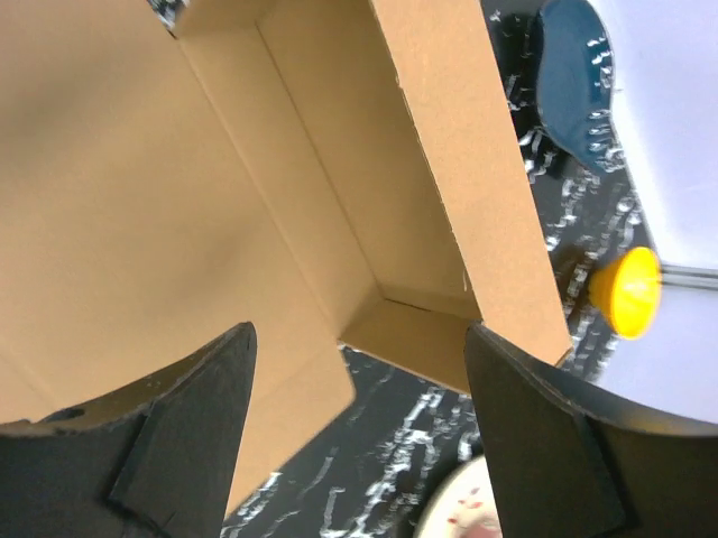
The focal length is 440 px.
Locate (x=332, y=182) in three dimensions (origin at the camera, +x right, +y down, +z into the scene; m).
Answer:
(-0.025, -0.074, 0.355)

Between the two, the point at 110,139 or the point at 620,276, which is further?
the point at 620,276

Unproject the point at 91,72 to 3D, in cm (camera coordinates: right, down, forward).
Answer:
(-16.1, -11.9, 25.7)

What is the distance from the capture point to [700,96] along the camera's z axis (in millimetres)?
530

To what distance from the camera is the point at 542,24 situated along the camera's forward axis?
0.446 meters

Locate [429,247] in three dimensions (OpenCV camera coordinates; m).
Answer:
(0.045, -0.019, 0.304)

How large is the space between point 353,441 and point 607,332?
0.457m

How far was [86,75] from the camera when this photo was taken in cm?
25.5

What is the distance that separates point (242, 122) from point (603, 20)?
48.2cm

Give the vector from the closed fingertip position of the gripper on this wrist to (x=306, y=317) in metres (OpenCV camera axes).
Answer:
(-0.045, 0.016, 0.209)

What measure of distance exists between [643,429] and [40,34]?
323 mm

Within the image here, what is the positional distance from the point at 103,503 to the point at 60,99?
0.267m

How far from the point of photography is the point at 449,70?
7.03 inches

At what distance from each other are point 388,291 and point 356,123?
0.519 feet

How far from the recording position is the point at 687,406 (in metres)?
0.612

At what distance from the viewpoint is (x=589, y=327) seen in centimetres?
62.4

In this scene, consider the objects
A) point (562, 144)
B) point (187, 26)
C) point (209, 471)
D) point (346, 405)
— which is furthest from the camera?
point (562, 144)

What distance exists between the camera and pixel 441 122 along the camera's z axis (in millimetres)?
179

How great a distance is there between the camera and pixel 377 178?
300 mm

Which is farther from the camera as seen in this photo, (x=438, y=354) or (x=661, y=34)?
(x=661, y=34)

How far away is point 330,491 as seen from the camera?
394 millimetres

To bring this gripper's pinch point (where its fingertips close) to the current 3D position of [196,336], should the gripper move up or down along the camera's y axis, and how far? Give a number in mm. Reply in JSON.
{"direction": "down", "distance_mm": 25}

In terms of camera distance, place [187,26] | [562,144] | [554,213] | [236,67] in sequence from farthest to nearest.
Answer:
[554,213]
[562,144]
[236,67]
[187,26]

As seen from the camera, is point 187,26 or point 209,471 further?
point 187,26

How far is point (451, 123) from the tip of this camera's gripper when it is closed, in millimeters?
96

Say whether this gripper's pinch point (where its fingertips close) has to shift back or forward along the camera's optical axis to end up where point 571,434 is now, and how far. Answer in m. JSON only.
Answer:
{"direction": "back", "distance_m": 0.077}

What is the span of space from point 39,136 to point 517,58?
445 millimetres
